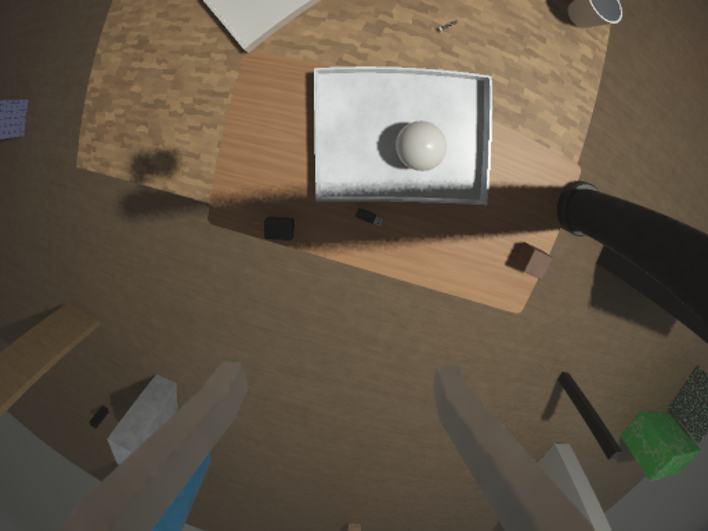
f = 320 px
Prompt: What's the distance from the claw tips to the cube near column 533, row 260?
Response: 42.7 cm

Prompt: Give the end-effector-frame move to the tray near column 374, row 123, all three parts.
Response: right by 2.7 cm, up by 11.8 cm, forward by 36.5 cm

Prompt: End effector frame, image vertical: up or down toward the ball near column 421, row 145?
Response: up

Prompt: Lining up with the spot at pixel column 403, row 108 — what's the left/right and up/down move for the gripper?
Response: right by 6.7 cm, up by 14.1 cm

